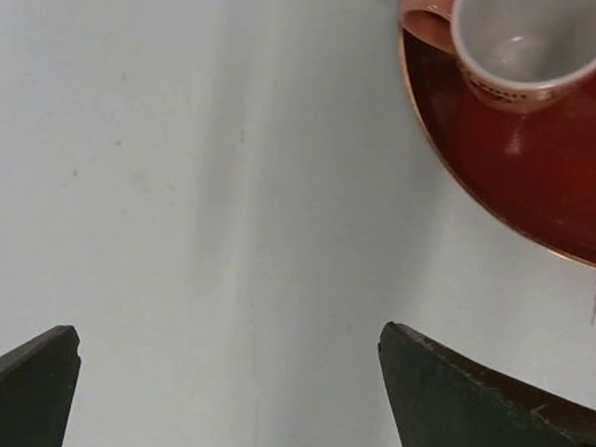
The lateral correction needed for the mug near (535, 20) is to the right.
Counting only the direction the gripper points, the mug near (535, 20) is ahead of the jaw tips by 186 mm.
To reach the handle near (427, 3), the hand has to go right.
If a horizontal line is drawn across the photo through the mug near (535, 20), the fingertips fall below it.
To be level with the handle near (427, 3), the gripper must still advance 182 mm.
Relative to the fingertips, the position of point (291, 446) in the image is lower.
